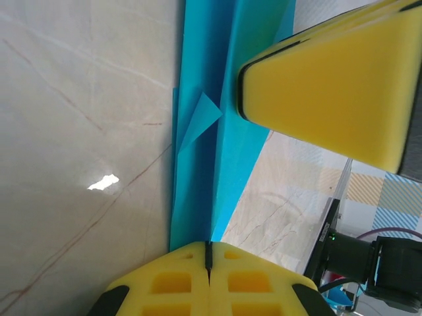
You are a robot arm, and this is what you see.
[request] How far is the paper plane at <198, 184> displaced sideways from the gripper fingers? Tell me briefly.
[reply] Around 0.4 centimeters to the left.
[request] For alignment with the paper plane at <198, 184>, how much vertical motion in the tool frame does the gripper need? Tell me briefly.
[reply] Go 2.7 centimeters up.
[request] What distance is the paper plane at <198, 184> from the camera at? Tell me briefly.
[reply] Somewhere near 8.6 centimeters.
